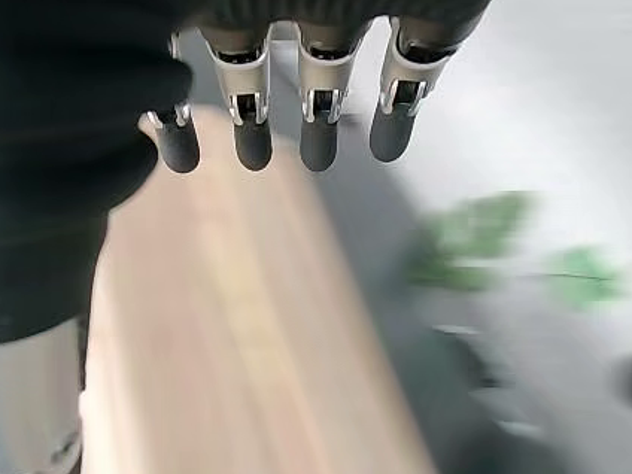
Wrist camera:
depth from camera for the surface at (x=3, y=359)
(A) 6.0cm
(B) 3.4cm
(A) 6.0cm
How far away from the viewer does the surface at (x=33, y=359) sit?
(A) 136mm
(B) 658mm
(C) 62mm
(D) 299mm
(C) 62mm
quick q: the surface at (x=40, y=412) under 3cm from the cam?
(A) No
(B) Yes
(A) No
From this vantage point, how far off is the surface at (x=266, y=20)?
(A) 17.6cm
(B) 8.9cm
(B) 8.9cm
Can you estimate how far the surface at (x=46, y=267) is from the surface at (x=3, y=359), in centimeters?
1.6cm.
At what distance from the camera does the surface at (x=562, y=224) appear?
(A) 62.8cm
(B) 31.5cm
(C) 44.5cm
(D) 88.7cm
(A) 62.8cm
